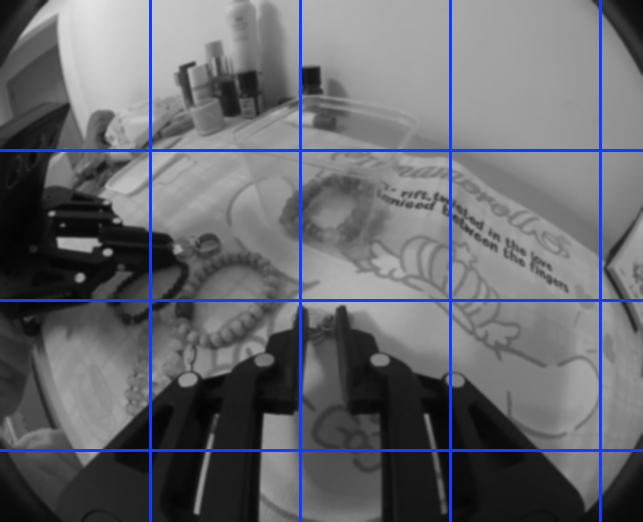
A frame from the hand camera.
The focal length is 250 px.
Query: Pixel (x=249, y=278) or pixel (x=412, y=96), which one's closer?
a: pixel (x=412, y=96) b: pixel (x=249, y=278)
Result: b
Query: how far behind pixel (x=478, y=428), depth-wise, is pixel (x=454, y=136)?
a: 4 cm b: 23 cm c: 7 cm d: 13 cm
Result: b
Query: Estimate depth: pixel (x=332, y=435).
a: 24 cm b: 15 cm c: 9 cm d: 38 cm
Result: c
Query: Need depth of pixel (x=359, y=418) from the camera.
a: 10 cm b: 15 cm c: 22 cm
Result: a
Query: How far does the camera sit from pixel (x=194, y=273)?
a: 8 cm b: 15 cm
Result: b
